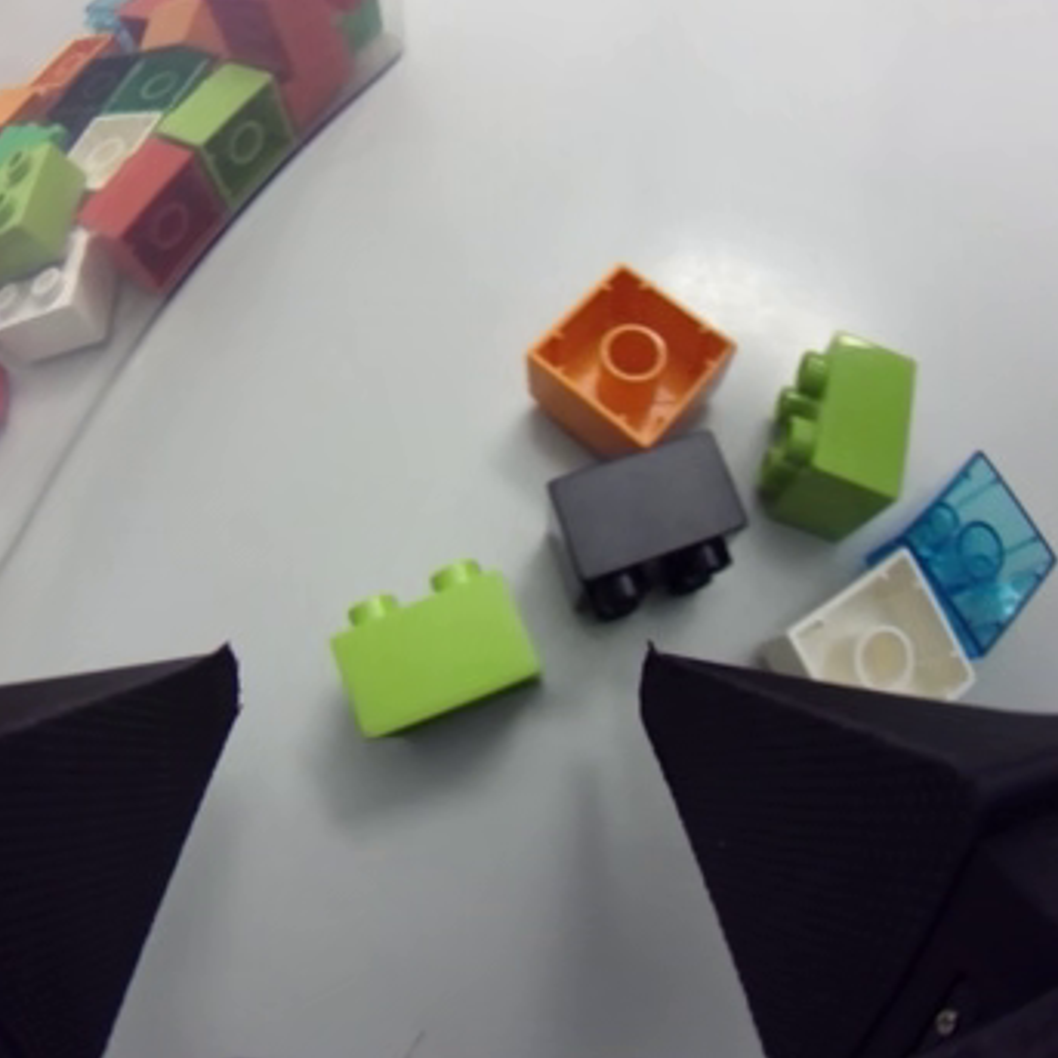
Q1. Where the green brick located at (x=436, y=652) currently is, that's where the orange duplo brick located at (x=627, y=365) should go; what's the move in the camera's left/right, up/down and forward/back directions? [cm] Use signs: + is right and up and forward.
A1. -4.1, -5.3, -3.3

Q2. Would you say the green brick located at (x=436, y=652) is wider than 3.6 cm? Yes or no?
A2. no

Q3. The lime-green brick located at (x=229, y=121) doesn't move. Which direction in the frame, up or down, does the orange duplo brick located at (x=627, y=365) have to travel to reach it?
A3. up

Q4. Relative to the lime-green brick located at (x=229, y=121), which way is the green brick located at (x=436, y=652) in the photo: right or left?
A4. right

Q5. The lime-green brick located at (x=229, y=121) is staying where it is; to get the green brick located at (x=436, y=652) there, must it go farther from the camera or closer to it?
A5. farther

